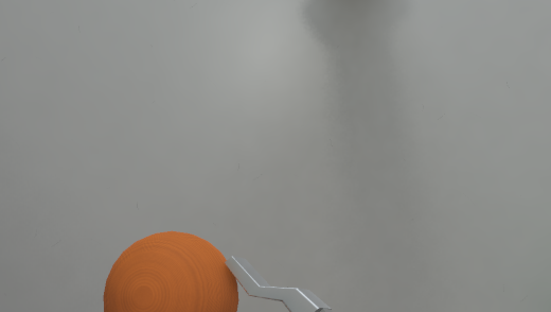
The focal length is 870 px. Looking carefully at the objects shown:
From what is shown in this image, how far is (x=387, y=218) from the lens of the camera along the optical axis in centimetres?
65.8

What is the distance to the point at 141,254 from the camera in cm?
46.4

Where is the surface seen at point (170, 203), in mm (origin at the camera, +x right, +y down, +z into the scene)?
(-78, 35, 653)

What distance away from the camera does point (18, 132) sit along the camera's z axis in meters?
0.667

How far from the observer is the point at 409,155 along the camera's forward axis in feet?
2.218

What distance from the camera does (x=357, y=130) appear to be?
0.681m

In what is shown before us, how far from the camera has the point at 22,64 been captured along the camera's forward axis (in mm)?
686

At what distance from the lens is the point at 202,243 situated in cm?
47.7

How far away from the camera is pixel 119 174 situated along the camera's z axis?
2.162 feet

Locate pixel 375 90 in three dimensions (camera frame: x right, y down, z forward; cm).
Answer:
(8.0, -5.2, 69.3)

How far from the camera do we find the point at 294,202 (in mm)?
658

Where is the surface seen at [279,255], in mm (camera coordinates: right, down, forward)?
(3, 73, 644)
